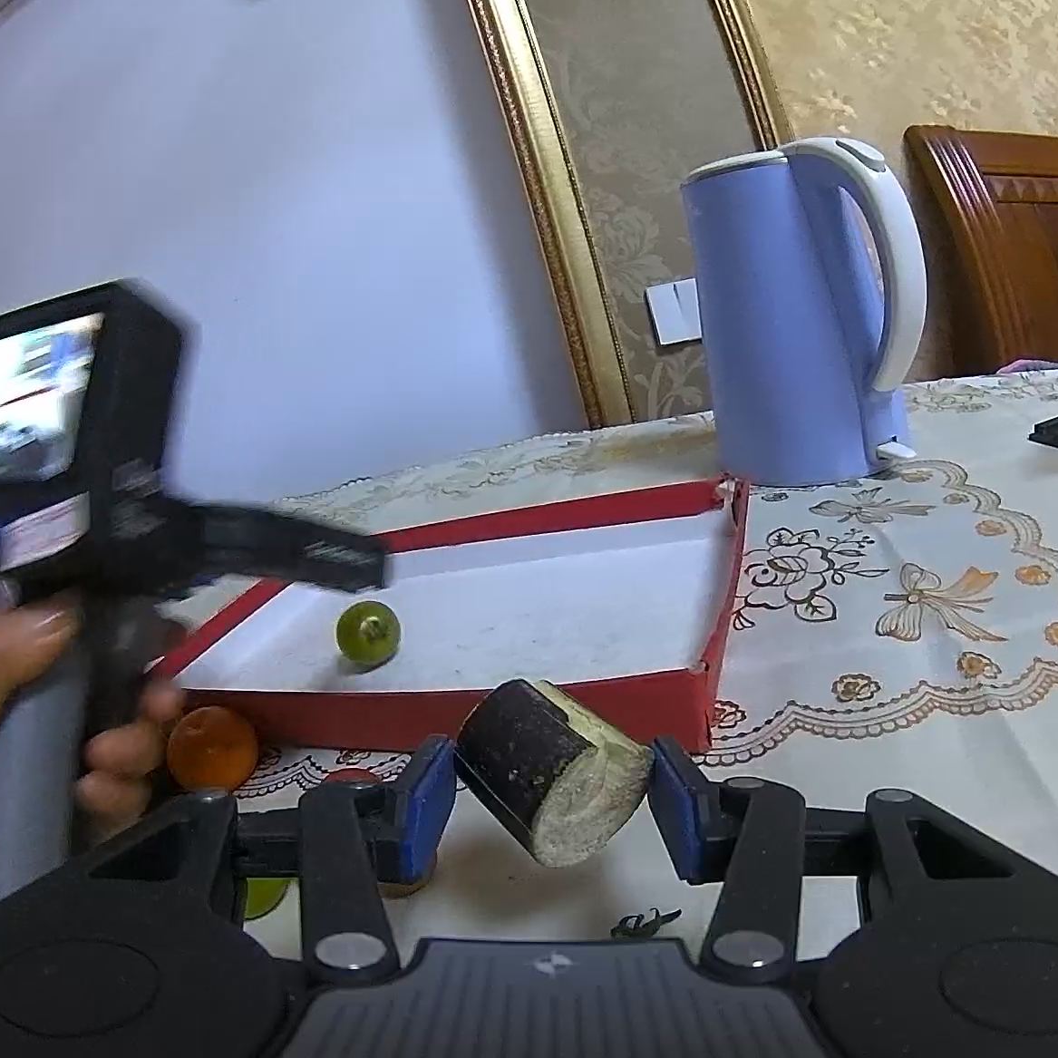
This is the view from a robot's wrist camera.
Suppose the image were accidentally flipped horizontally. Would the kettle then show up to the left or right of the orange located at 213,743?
left
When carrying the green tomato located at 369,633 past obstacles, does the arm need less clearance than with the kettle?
yes
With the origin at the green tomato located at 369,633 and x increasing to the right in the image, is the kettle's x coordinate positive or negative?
positive
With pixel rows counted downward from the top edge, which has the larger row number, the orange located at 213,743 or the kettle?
the orange
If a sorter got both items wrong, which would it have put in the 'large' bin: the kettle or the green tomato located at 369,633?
the green tomato
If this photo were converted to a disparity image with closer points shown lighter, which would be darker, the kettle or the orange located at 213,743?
the kettle
